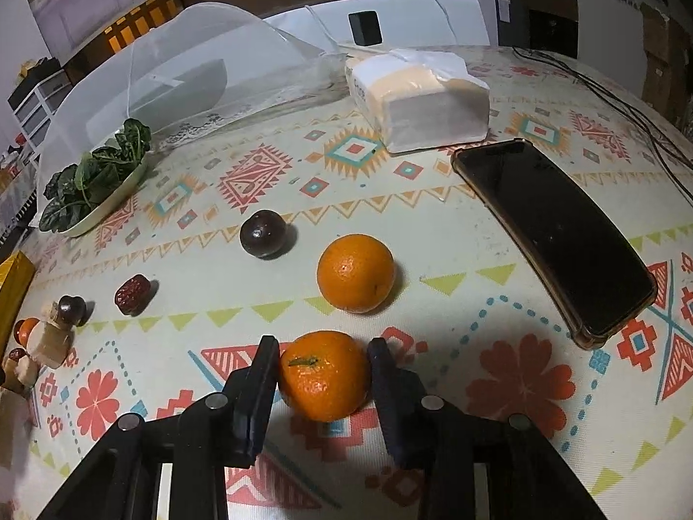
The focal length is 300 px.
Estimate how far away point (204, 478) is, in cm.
4.9
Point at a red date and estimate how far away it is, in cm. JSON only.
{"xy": [132, 293], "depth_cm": 17.8}
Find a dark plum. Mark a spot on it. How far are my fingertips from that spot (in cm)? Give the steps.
Where the fingertips would meet: pixel (323, 349), depth ≈ 12.9 cm
Dark plum: pixel (263, 233), depth ≈ 17.2 cm
Forward = object depth − fingertip depth = 17.2 − 12.9 = 4.3 cm
Right of the fingertips ≈ -3.4 cm
Down from the fingertips ≈ -5.6 cm
Straight-line distance = √(forward² + right² + down²) = √(4.3² + (-3.4)² + (-5.6)²) = 7.8 cm
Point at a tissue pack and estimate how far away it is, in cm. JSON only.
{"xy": [415, 100], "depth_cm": 18.1}
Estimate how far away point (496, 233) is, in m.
0.153
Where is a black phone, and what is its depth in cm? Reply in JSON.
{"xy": [554, 233], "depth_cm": 12.7}
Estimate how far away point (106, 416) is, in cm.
13.9
